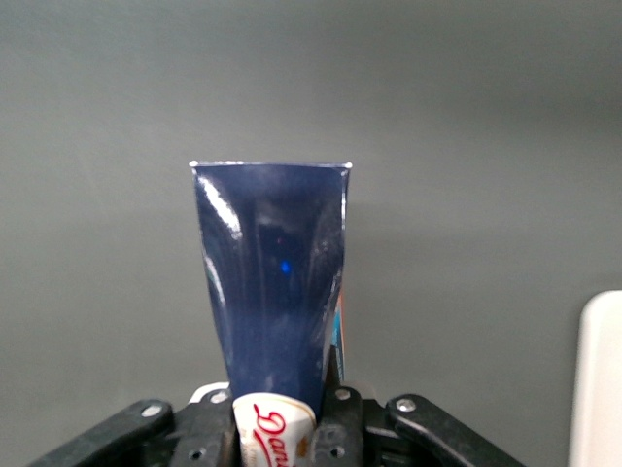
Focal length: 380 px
depth of pixel column 399, row 163
Report lengths in mm.
=> 360 mm
Depth to pixel column 475, row 69, please. Report lengths in mm.
=> 356 mm
distance camera pixel column 311, row 96
Report lengths in mm.
=> 344 mm
What's the camera depth reading for pixel column 581, row 366, in mm?
=> 413 mm
How much distance separates the camera from pixel column 27, row 118, in mm?
=> 323 mm
Tell me how far into the scene pixel column 397, row 419 sits, measured from the camera. Report lengths in mm.
=> 103 mm
Judge whether pixel column 370, row 261 lies more than 600 mm away from the camera. Write 1 for yes and 0 for no.
=> 0
How far apart are pixel column 475, row 69 and pixel column 397, row 419 in real space, point to point, in mm?
=> 354 mm
